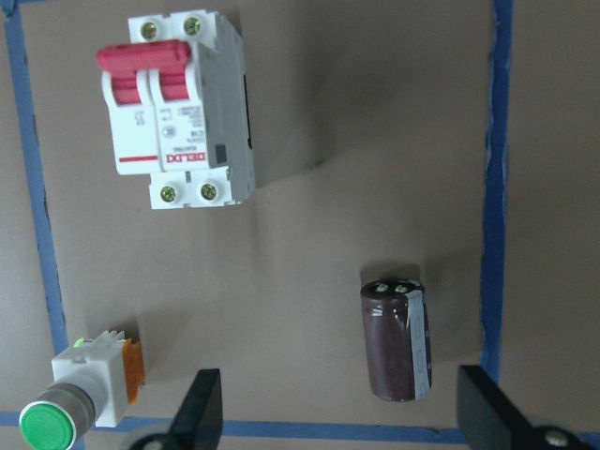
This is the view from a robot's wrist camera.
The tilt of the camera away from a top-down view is 13°.
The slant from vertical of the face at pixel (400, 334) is 85°.
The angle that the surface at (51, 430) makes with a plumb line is 83°.
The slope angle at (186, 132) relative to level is 1°.
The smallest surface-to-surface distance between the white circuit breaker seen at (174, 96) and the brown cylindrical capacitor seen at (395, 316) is 7 cm.
